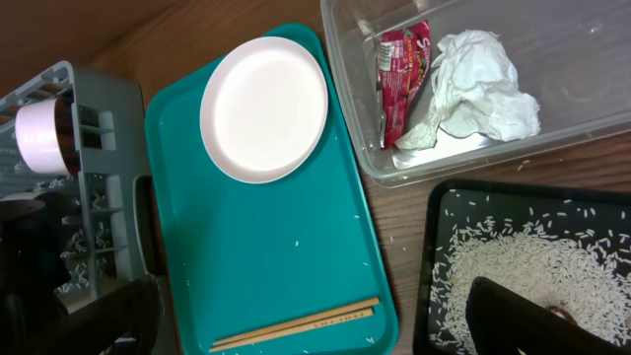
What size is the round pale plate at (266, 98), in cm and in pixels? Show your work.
Actual size ~ 18.7 cm
Edges: (264, 37), (264, 181)
Size in pixels = 181 - 37 = 144 px
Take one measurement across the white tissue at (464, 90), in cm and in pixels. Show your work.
Actual size ~ 9.6 cm
Edges: (459, 34), (468, 135)
Size in pixels = sqrt((468 - 459)**2 + (135 - 34)**2) = 101 px
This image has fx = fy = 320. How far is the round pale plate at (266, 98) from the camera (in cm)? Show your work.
Distance from the camera = focal length * actual size / size in pixels = 320 * 18.7 / 144 = 41.6 cm
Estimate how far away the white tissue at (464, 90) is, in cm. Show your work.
Distance from the camera = focal length * actual size / size in pixels = 320 * 9.6 / 101 = 30.4 cm
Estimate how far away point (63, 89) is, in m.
0.489
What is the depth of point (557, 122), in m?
0.295
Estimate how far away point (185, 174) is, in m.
0.472
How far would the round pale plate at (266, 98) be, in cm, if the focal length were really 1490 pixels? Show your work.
Distance from the camera = focal length * actual size / size in pixels = 1490 * 18.7 / 144 = 193.5 cm
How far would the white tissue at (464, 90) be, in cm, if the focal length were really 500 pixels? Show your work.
Distance from the camera = focal length * actual size / size in pixels = 500 * 9.6 / 101 = 47.5 cm
